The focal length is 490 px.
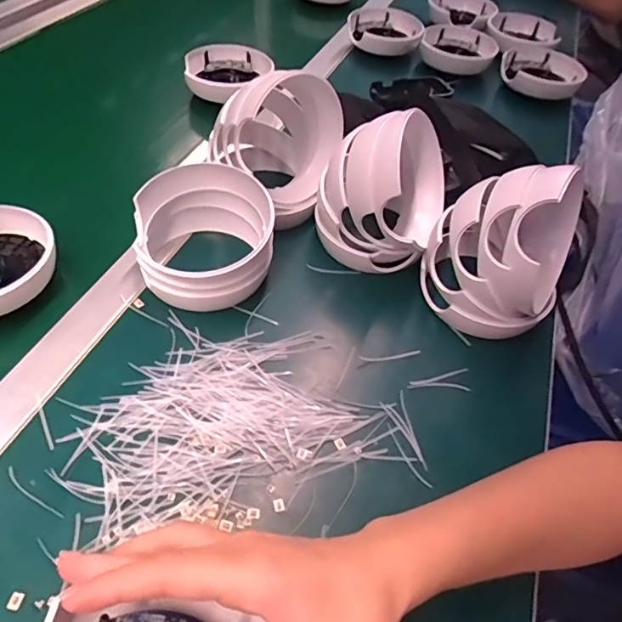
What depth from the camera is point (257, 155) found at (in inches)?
21.46

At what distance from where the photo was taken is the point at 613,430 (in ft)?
1.409

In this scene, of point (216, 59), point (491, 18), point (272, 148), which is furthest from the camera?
point (491, 18)

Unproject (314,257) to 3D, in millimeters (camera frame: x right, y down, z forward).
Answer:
(4, -51, 471)

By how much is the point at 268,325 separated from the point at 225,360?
0.053 meters

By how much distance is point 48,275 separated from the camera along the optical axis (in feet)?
1.343

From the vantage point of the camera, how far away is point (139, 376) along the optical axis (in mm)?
373

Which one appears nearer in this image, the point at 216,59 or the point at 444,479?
the point at 444,479

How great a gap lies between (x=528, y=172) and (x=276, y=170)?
0.274 metres

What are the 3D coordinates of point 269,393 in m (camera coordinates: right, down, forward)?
(-0.031, 0.062, 0.367)

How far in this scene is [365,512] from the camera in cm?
32.4

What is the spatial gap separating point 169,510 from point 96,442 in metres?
0.072

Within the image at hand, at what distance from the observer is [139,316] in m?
0.411

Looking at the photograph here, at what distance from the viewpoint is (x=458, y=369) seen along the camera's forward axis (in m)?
0.402

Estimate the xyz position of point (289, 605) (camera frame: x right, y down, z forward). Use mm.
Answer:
(-9, 117, 195)

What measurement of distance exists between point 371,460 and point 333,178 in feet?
0.777

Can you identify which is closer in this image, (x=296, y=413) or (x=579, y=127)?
(x=296, y=413)

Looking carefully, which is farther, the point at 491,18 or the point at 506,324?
the point at 491,18

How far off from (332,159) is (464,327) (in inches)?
7.44

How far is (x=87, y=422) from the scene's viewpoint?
0.344 meters

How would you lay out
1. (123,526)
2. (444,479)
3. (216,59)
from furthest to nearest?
(216,59), (444,479), (123,526)

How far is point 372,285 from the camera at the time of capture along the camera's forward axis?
460 millimetres

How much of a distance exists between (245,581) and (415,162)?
0.380m
